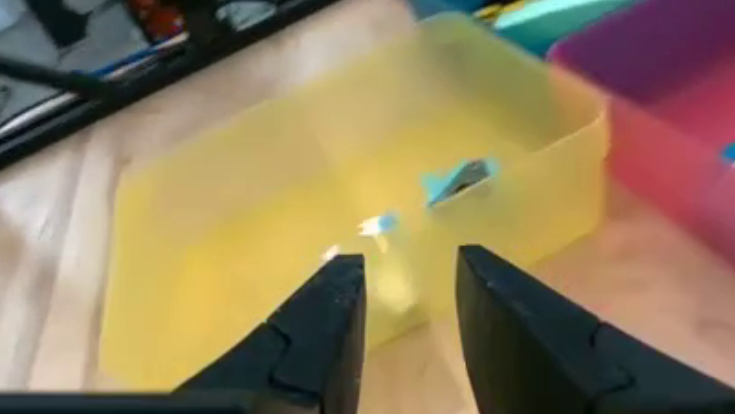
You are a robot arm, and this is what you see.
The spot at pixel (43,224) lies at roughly 21.2 in from the camera.
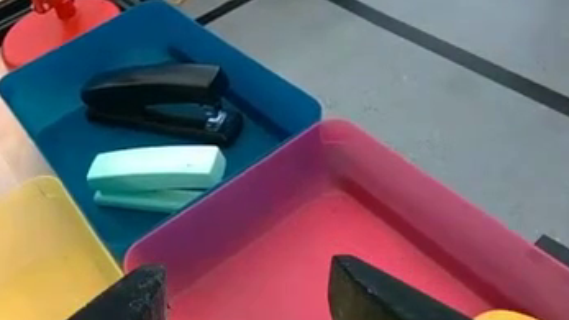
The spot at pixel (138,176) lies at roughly 15.5 in from the camera.
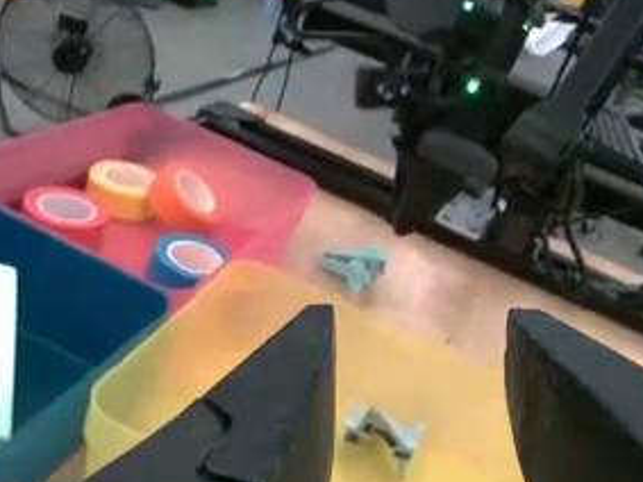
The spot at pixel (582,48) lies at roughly 28.3 in from the camera.
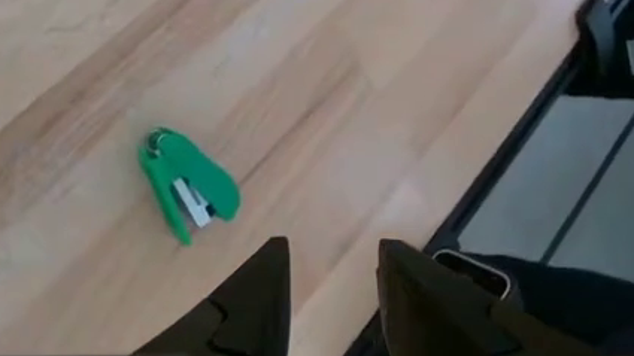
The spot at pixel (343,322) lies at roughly 9.4 in from the camera.
